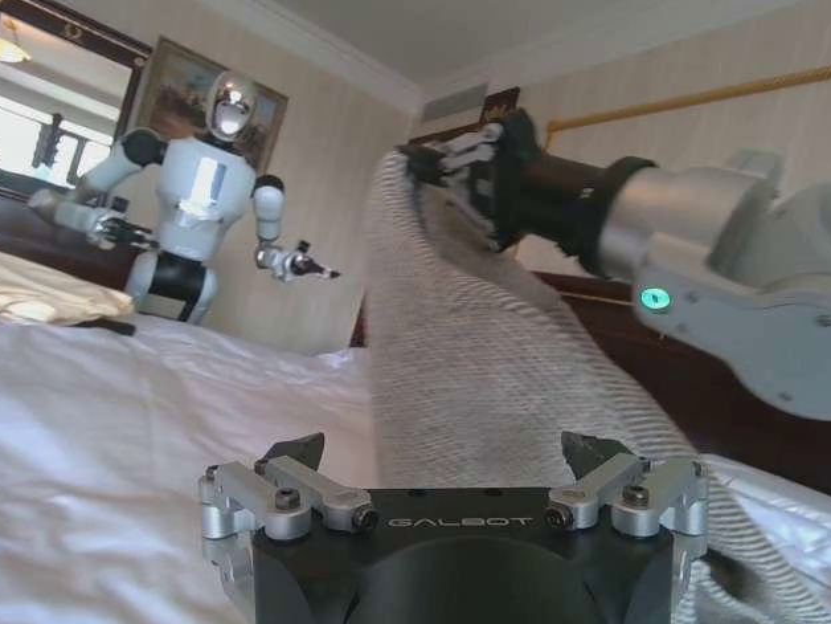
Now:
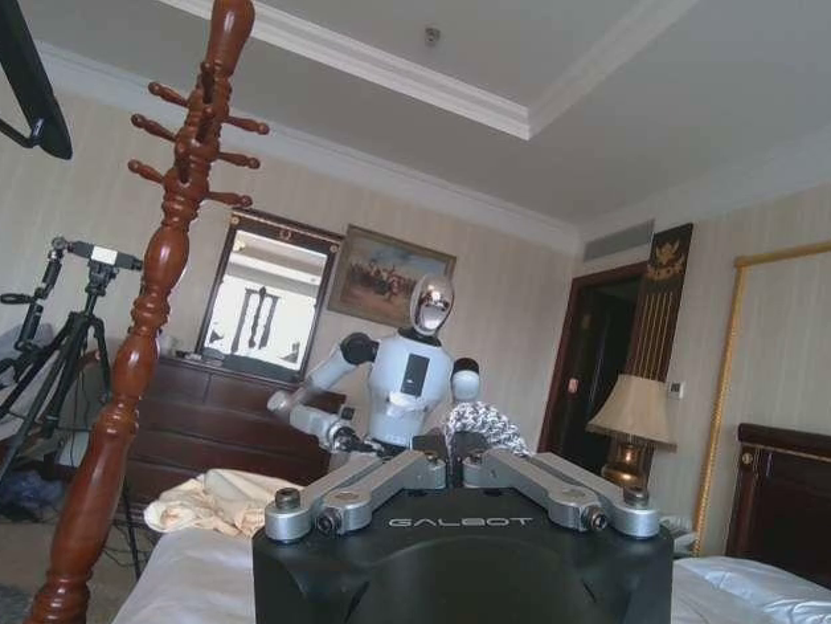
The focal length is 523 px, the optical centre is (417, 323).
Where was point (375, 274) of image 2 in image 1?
[192, 103]
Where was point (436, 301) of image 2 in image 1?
[235, 102]
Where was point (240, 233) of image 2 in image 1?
[7, 20]
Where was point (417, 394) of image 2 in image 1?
[211, 203]
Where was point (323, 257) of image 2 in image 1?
[126, 71]
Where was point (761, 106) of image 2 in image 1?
out of view
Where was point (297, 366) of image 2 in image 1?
hidden
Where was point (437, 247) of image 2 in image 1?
[267, 82]
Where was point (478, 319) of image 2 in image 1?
[309, 170]
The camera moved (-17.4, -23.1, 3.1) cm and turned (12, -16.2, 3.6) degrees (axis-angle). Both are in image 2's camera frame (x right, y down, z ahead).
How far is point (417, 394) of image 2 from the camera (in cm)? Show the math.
In image 1: (211, 203)
Lens distortion: small
With the camera's turn undone = (211, 203) rotated by (-12, 16.2, -3.6) degrees = (368, 327)
Shift in y = 327 − 394 = -67 px
Pixels from centre = 327 − 323 = 4 px
Depth = (focal length × move down − pixels from centre × move ahead) / shift = (523 × (-23.1) − 4 × 3.1) / (-67) = (-12081.3 − 12.4) / (-67) = -12093.7 / (-67) = 180.5 cm
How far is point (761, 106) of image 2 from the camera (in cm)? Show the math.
In image 1: out of view, so can't triangulate
Depth ≈ 220.9 cm
